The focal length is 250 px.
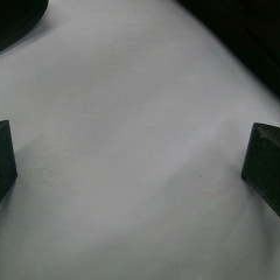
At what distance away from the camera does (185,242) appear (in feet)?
0.303

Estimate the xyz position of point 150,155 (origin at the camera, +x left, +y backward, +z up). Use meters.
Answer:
(-0.004, -0.104, -0.006)

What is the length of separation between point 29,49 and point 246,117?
0.351ft

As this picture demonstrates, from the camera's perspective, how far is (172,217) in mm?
95

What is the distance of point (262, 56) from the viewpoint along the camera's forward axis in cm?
13.0

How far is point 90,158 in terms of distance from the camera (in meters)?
0.101

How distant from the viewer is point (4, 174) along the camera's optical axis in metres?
0.077

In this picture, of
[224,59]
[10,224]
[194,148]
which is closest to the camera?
[10,224]

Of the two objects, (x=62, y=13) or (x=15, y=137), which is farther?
(x=62, y=13)

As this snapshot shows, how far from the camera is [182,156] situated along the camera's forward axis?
10.6 centimetres

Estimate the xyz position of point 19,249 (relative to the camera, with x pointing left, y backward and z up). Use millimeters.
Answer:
(42, -83, -38)

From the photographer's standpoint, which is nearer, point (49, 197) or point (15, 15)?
point (49, 197)

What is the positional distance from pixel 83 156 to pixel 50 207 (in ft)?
0.075

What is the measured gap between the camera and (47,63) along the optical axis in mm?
117

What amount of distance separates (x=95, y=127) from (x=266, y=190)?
2.61 inches

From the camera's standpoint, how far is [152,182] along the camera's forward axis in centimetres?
10.0

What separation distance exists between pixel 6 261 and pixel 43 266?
1.3 cm
